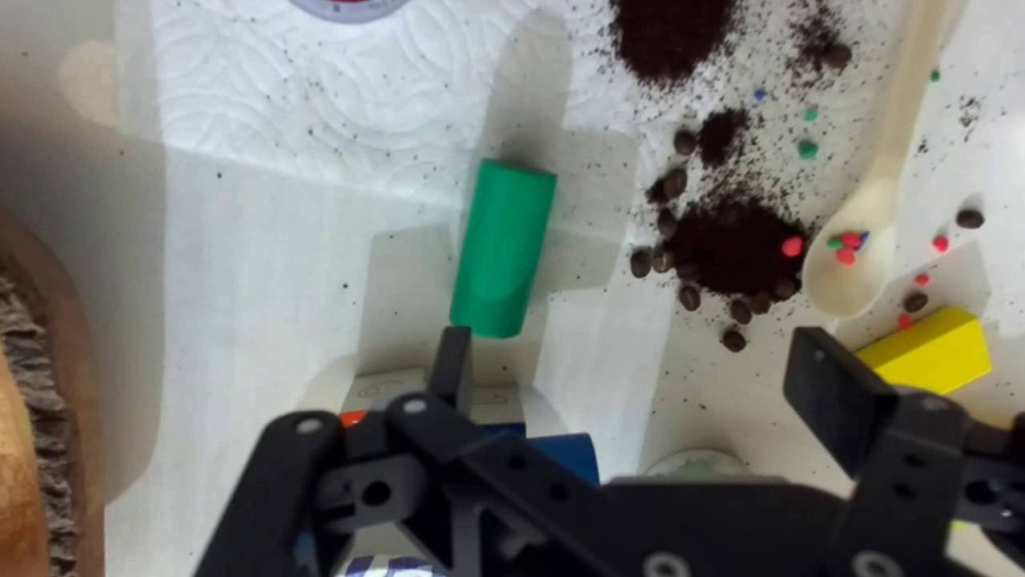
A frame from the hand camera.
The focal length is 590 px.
What is the depth value of the green block @ (x=504, y=248)?
Options: 79 centimetres | 20 centimetres | 32 centimetres | 50 centimetres
Answer:
20 centimetres
Not the length, the width: how wide is the green block @ (x=504, y=248)?
Options: 7 centimetres | 4 centimetres | 3 centimetres | 12 centimetres
Answer:
3 centimetres
How long is the green block @ (x=504, y=248) please?
Options: 6 centimetres | 4 centimetres
Answer:
6 centimetres
